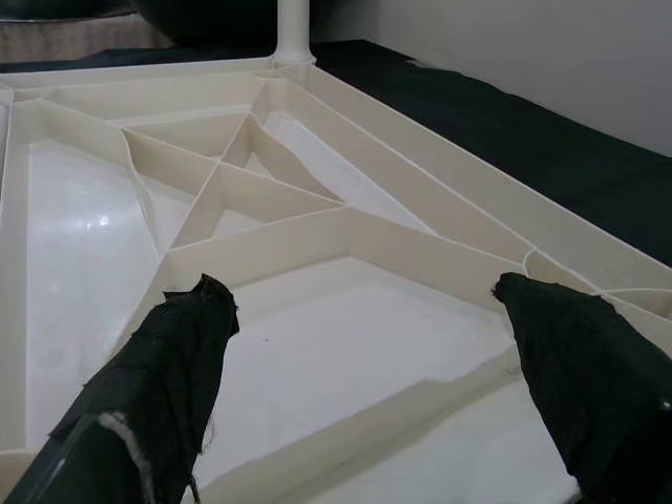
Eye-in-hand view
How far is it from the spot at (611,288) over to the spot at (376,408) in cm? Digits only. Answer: 14.2
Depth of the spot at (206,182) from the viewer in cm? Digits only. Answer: 25.7
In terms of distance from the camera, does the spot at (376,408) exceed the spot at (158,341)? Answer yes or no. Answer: yes
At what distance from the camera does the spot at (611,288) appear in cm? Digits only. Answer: 21.6
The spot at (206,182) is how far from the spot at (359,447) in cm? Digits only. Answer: 17.8
